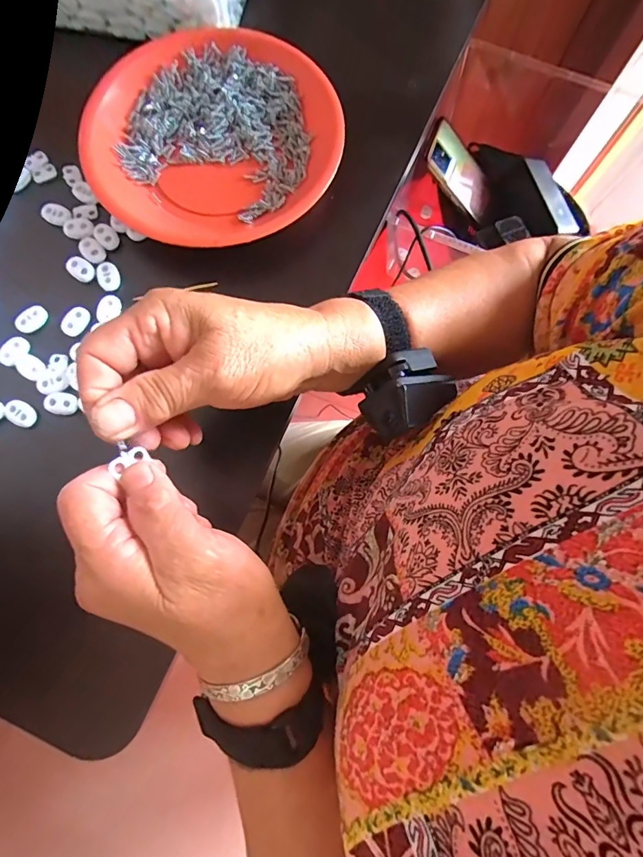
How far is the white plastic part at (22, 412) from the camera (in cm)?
30.0
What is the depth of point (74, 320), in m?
0.313
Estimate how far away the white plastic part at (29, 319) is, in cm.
31.5
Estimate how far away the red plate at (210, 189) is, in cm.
33.3
